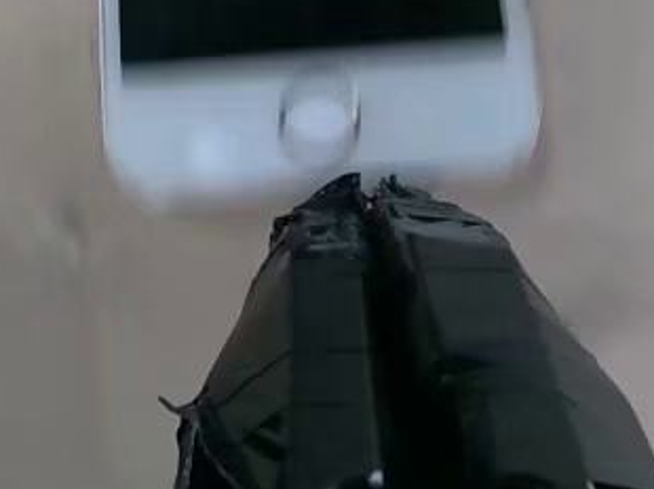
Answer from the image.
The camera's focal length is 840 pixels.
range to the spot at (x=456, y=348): 6.5 centimeters
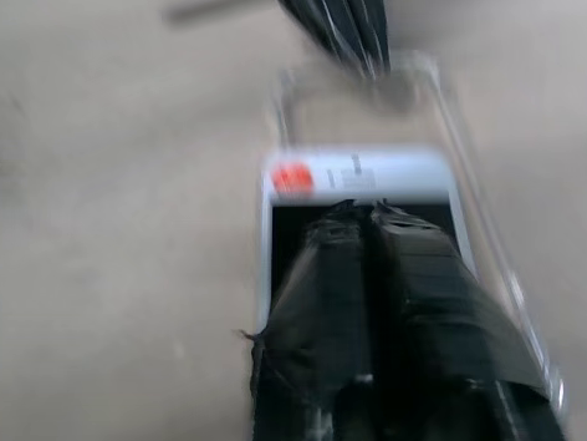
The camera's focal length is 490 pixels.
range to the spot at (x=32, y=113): 16.8 centimeters
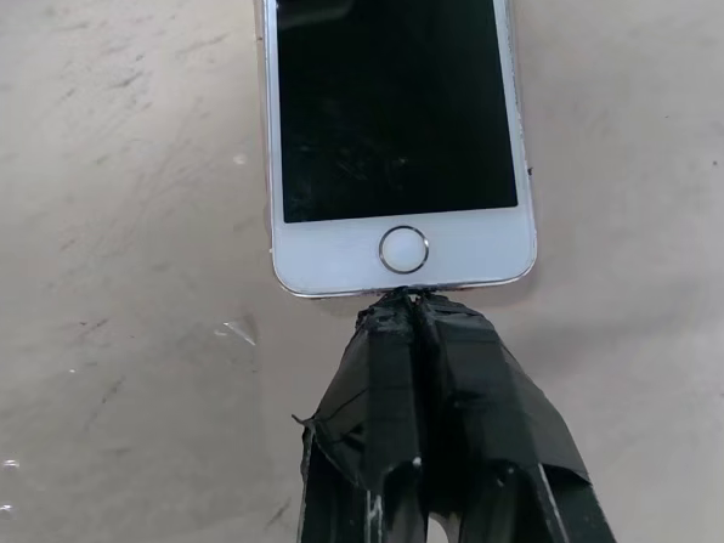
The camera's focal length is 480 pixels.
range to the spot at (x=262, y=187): 11.8 centimeters
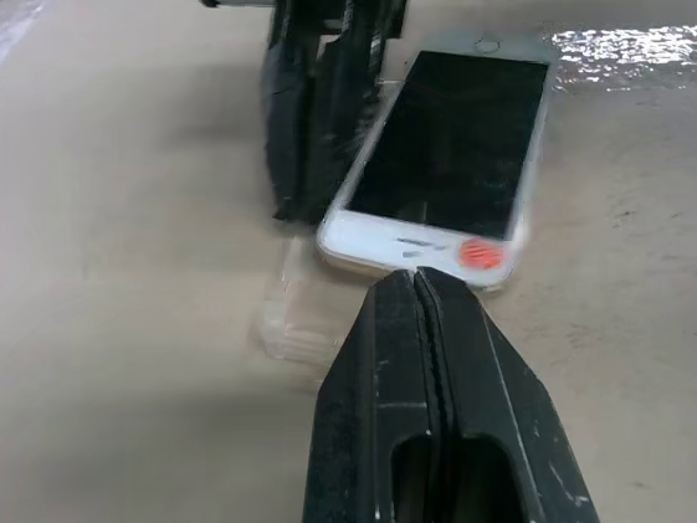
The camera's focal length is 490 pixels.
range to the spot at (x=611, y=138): 16.9 centimeters
